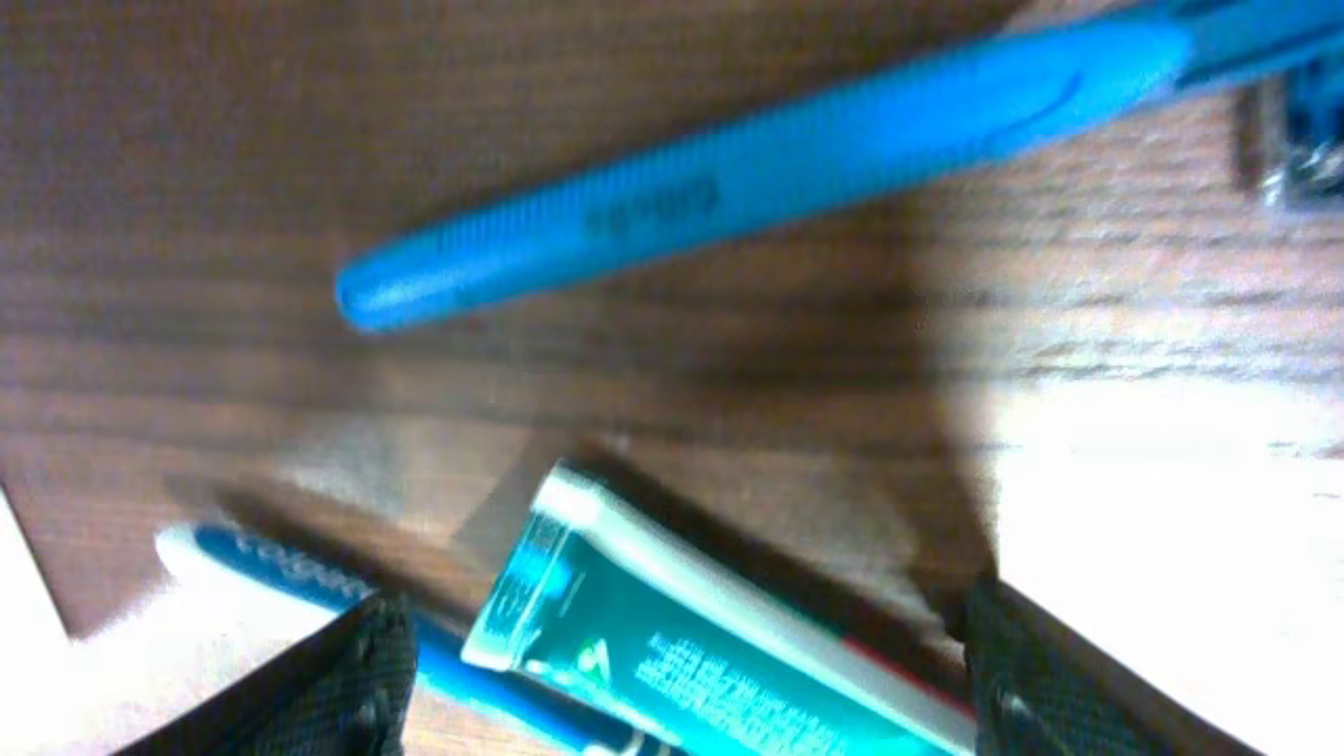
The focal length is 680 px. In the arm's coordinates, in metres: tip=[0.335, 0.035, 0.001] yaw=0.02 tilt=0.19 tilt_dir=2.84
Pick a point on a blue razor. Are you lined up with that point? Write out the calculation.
Blue razor: at (954, 112)
Going straight down, the gripper lands at: (665, 621)
Offset right in the picture ≈ 0.026 m
Offset up in the picture ≈ 0.066 m
Picture right, in the arm's axes = (cos(yaw), sin(yaw)) = (cos(0.02), sin(0.02)) = (1.000, 0.020)
Picture up, in the arm's axes = (-sin(yaw), cos(yaw)) = (-0.020, 1.000)
Move = offset right × picture right + offset up × picture up = 0.026 × (1.000, 0.020) + 0.066 × (-0.020, 1.000) = (0.025, 0.067) m
Goal = tip + move = (0.335, 0.035) + (0.025, 0.067) = (0.360, 0.102) m
Distance to move = √(0.025² + 0.067²) = 0.072 m
Lined up (within 0.02 m)? 0.072 ≥ 0.02, so no
